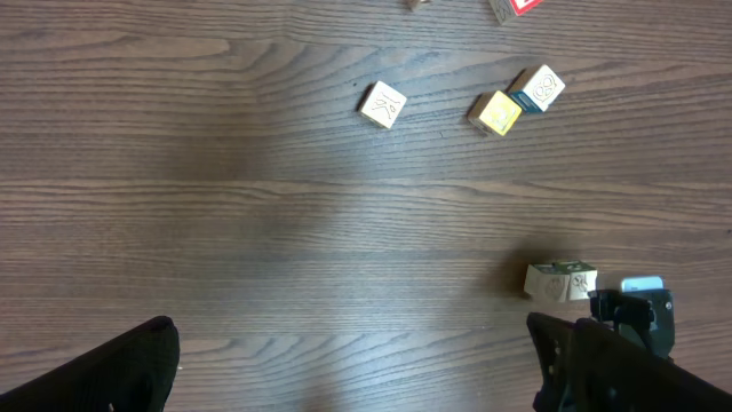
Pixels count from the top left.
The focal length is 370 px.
- the yellow wooden cube at (494, 113) approach-axis distance ahead of gripper: 0.260 metres
- left or right from the jaws to the blue-lettered cream block at (538, 87): right
- the pale cream wooden cube at (382, 107) offset left or right of the jaws: 0.013 metres right
